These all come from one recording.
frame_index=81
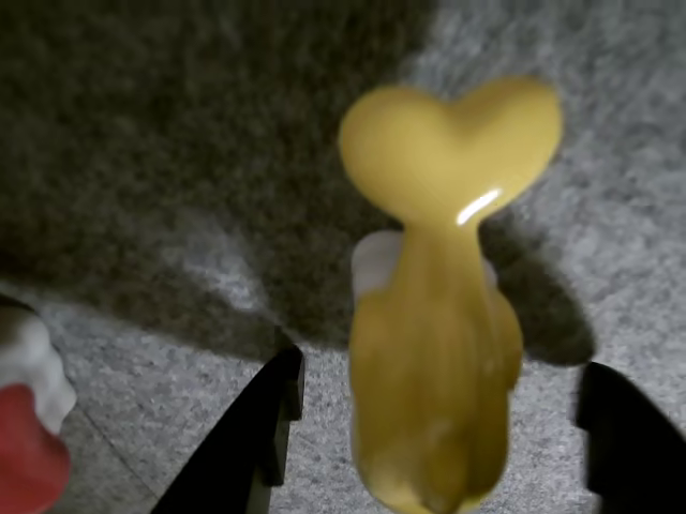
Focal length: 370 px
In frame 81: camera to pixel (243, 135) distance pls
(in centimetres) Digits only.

8.7

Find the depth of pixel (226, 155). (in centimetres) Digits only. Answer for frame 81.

9.0

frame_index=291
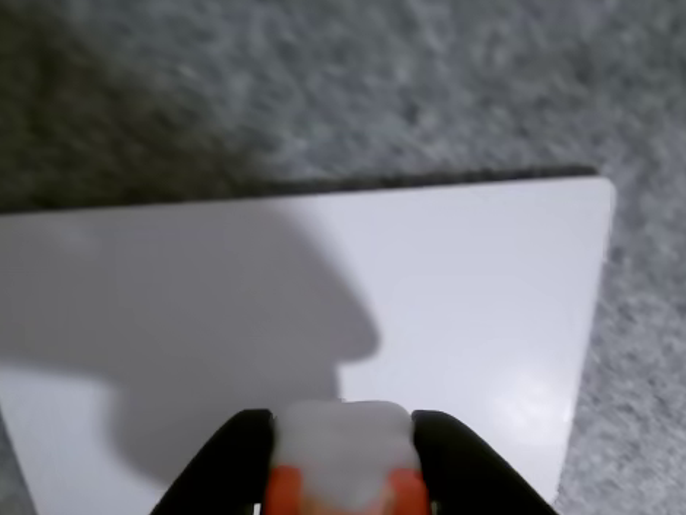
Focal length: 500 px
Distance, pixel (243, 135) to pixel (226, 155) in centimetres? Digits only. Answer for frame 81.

0.7

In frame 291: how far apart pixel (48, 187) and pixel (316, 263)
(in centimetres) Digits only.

7.4

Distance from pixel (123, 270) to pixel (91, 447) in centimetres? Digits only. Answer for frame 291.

6.3

